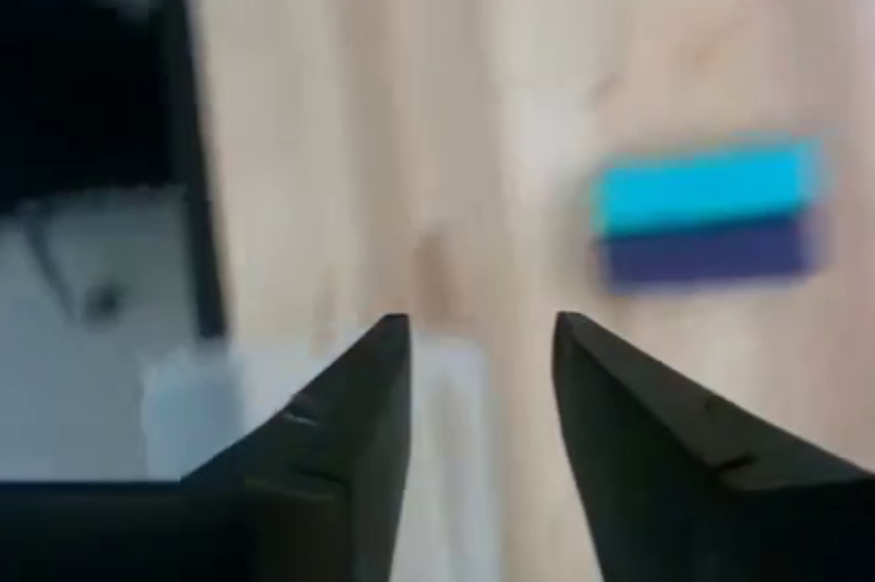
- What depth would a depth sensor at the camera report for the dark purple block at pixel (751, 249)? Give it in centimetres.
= 23.7
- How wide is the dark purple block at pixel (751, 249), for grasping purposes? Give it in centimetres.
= 2.2
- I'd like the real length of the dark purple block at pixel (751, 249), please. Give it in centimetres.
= 7.3
